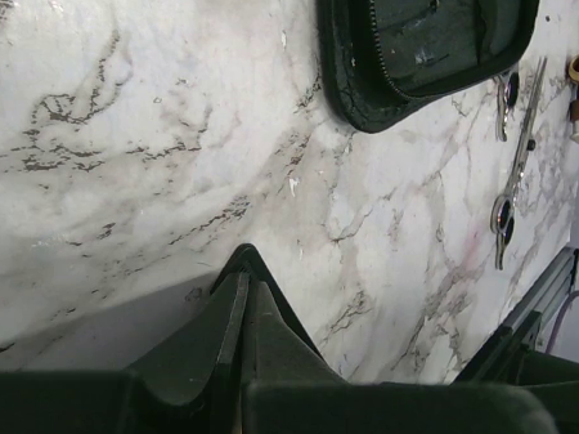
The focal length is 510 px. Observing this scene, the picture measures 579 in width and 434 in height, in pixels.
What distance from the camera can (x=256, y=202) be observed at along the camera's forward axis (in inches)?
6.11

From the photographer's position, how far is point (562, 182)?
1.885 ft

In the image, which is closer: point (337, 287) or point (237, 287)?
point (237, 287)

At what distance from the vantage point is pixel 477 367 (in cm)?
42.2

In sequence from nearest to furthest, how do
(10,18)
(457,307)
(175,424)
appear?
(175,424) < (10,18) < (457,307)

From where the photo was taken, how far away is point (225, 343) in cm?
9.3

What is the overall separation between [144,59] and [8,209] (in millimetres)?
45

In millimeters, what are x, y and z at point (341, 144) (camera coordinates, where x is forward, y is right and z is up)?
(190, 19, 27)

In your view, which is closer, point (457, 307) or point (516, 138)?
point (457, 307)

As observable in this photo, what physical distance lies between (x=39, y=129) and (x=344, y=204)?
0.406 ft

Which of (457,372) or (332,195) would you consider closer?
(332,195)

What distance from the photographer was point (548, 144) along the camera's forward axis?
1.587ft

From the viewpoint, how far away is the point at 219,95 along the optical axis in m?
0.136

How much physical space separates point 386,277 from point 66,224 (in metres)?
0.167

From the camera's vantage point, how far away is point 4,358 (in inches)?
3.90

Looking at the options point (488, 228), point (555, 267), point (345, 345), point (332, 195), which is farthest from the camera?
point (555, 267)

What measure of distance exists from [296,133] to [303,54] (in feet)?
0.081

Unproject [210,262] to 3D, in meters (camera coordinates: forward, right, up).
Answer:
(0.143, -0.023, -0.013)

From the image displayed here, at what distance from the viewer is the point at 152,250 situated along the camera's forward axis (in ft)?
0.412

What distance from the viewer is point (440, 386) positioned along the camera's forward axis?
0.034m

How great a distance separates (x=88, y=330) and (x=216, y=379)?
0.052 metres

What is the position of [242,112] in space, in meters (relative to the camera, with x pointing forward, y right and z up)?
(0.144, -0.014, 0.030)

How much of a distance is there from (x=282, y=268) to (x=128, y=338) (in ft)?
0.206
